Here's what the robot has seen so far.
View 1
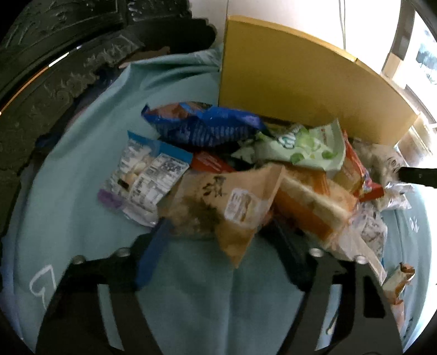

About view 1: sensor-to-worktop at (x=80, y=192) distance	12.8 cm.
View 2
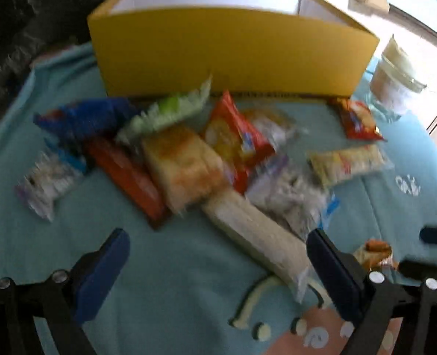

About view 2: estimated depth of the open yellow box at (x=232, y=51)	19.7 cm.
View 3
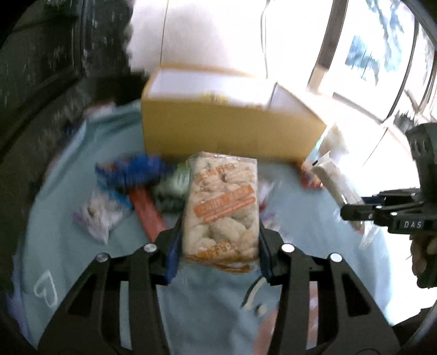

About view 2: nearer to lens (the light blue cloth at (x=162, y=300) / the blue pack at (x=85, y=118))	The light blue cloth.
